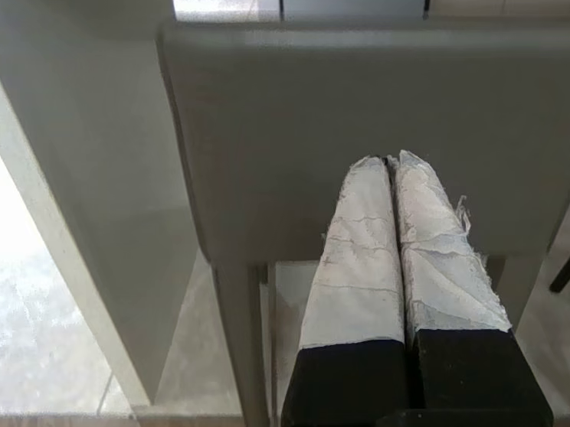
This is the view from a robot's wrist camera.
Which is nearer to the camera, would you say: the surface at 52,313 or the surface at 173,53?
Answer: The surface at 173,53.
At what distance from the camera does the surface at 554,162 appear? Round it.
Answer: Around 41 cm.
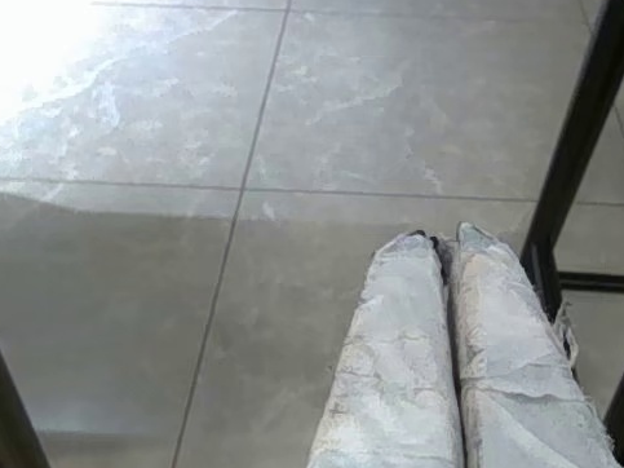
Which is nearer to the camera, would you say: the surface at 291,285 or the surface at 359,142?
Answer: The surface at 291,285.
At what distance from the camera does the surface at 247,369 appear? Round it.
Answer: Around 97 cm.
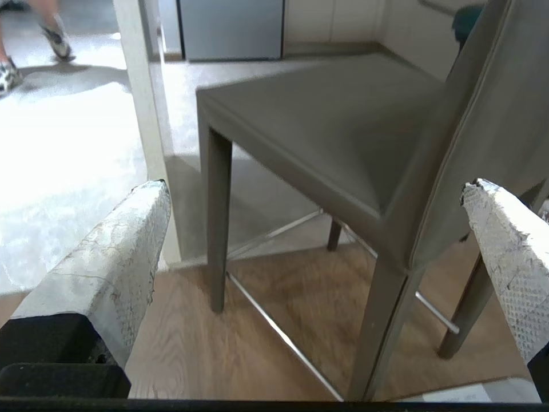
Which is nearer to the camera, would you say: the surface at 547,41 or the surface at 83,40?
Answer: The surface at 547,41.
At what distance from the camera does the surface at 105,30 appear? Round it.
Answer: Around 262 cm.
